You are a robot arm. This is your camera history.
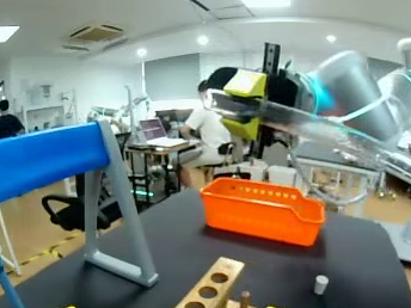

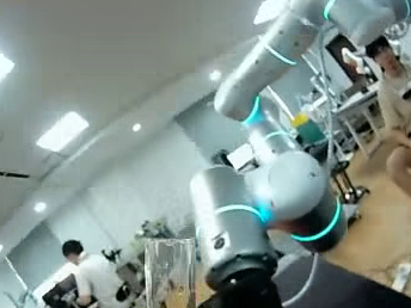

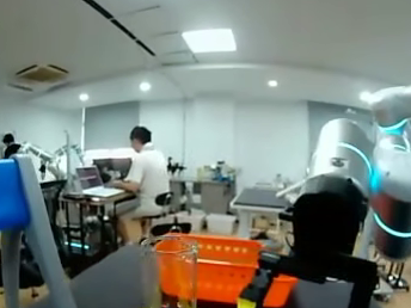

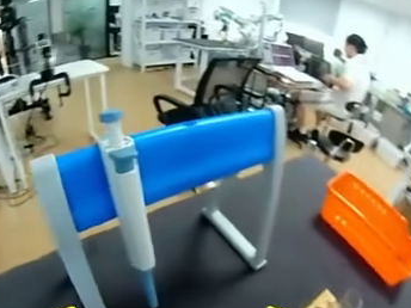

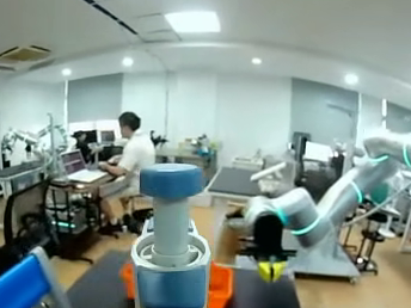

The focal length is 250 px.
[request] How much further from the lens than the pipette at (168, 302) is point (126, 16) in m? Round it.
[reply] 2.6
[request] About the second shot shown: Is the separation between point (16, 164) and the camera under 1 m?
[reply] nope
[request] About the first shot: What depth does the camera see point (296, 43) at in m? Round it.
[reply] 4.4
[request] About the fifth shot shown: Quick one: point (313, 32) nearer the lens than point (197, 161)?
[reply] yep
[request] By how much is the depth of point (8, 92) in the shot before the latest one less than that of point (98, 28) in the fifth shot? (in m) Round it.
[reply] 1.8
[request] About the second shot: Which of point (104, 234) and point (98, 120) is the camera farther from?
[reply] point (104, 234)
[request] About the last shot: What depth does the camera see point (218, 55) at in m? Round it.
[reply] 4.2
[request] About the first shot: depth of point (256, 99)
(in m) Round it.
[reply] 0.2
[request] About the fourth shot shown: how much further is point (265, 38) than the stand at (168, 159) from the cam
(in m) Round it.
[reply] 2.6
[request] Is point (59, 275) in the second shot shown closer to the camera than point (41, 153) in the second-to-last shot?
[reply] nope
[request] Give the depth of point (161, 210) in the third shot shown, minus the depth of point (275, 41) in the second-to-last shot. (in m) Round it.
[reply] -0.6
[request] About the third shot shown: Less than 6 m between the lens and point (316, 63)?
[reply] yep
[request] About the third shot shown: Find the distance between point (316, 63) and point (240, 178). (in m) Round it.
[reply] 2.8
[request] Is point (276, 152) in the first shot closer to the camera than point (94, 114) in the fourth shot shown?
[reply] nope
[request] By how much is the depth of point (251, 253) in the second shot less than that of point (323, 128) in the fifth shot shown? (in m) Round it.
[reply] 5.0
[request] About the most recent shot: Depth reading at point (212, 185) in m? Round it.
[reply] 2.1
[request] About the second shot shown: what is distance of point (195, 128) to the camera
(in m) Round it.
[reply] 5.6
